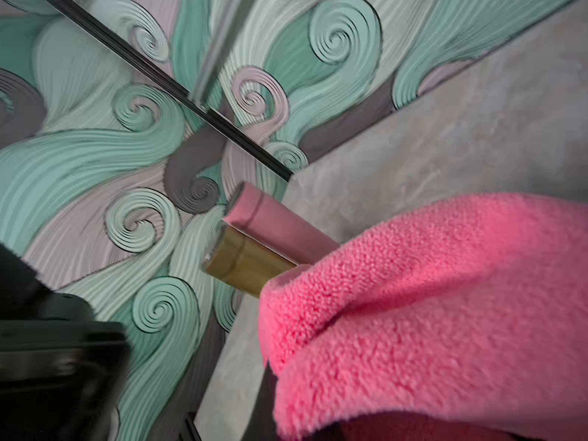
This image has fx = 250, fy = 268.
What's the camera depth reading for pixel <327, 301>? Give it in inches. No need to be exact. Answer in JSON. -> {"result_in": 3}
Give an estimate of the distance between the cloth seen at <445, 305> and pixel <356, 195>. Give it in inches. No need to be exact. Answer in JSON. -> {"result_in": 19}
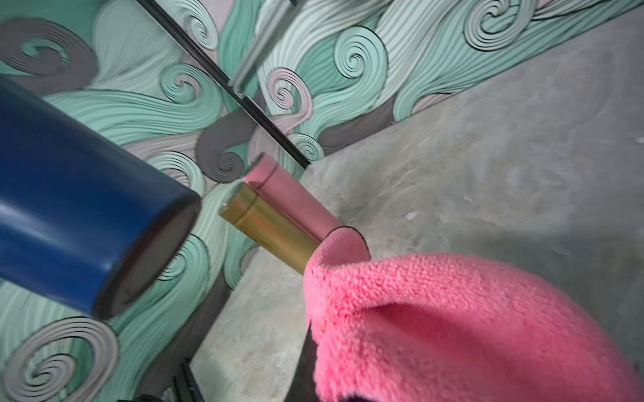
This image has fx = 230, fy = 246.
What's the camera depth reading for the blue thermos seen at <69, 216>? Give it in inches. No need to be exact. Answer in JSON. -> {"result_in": 3}
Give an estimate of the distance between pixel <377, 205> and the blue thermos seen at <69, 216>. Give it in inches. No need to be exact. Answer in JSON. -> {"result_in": 17}
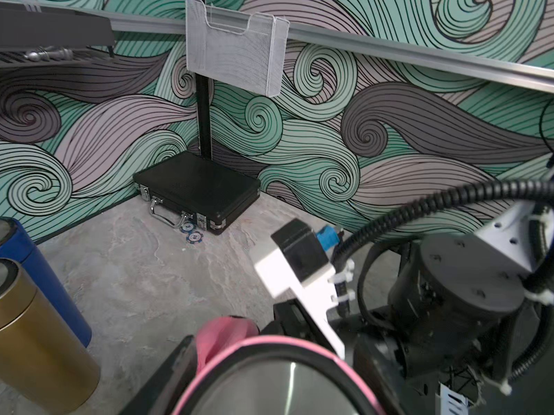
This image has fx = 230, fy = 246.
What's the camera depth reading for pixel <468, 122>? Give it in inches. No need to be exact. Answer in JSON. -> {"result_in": 19}
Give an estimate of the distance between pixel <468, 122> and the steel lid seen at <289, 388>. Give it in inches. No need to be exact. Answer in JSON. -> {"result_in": 24}
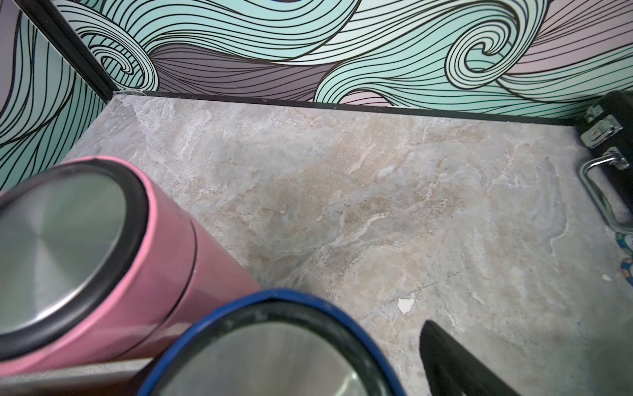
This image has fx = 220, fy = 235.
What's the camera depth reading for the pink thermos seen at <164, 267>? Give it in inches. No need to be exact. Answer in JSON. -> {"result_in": 3}
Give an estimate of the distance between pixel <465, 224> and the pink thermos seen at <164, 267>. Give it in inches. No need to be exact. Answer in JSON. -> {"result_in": 14}
